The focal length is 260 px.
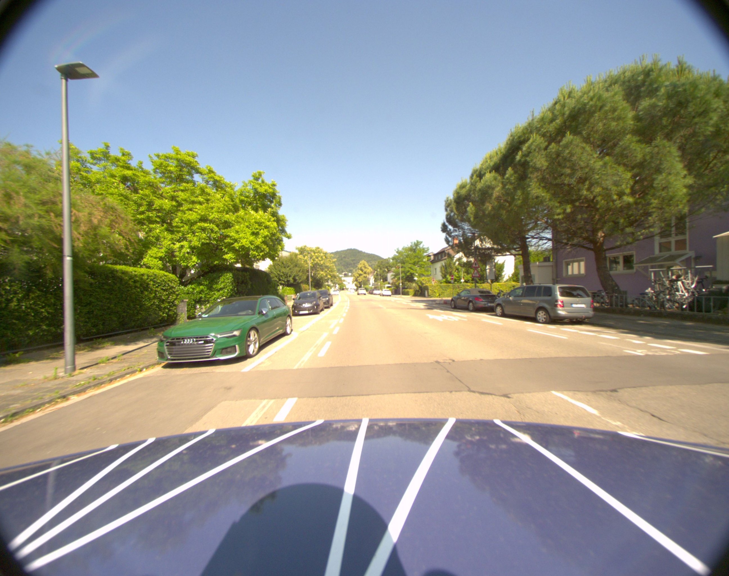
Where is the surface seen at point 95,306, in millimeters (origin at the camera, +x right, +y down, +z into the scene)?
(-7585, 437, 7189)

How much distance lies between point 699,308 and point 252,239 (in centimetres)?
1996

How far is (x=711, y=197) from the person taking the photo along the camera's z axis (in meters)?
8.64

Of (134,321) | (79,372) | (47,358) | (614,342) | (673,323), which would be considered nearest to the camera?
(79,372)

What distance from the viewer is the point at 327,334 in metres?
9.47

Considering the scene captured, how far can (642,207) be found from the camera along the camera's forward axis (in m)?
9.19

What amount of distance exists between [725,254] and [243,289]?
79.7 feet

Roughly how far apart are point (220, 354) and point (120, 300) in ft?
18.1

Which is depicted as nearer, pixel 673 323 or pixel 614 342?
pixel 614 342

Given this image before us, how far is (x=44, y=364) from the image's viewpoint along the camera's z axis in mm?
5889

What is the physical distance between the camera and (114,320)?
7.82 m

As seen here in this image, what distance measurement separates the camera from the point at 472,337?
8541 millimetres

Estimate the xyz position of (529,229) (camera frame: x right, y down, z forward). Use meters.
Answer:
(8.17, -3.05, 12.80)

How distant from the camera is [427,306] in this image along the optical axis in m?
22.1

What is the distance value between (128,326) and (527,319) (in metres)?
14.9

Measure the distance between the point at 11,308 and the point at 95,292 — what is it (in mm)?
1751

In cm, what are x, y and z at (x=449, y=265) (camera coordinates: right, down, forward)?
(1250, -373, 3815)

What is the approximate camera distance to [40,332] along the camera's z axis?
600cm

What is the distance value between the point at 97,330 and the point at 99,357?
123cm

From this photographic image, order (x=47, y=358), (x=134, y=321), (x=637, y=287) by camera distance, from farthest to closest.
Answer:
(x=637, y=287), (x=134, y=321), (x=47, y=358)

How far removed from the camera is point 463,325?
1101 centimetres

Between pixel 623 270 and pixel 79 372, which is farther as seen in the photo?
pixel 623 270

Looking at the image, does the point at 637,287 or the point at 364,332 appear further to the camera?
the point at 637,287
